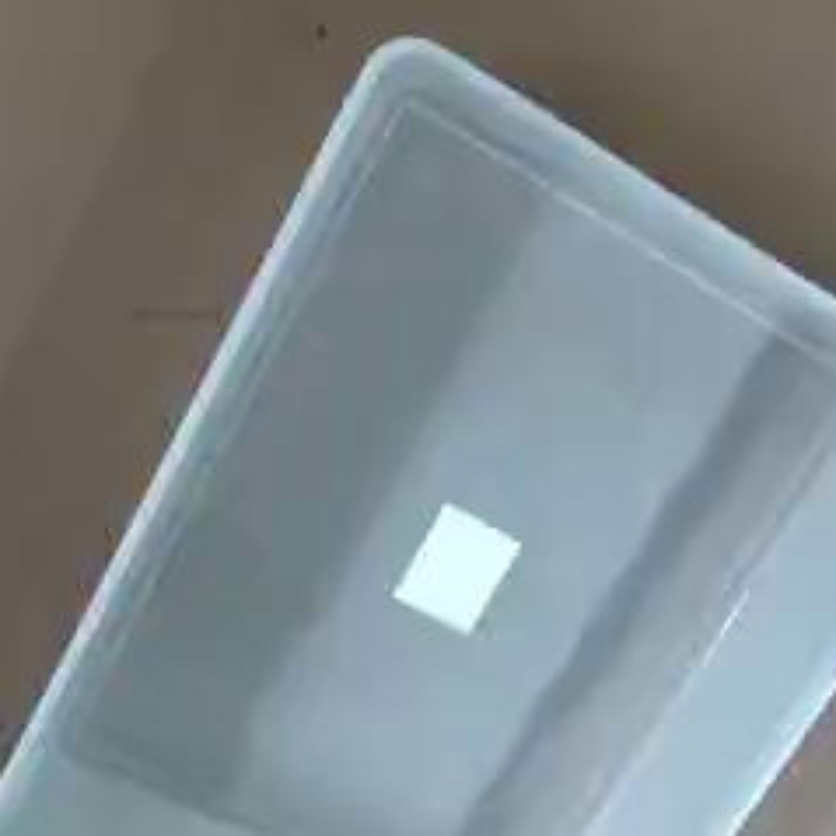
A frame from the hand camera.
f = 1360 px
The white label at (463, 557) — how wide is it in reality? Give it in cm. Around 3.4 centimeters, I'd say.
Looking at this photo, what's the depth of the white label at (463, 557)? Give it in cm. It's roughly 55.4 centimeters from the lens.
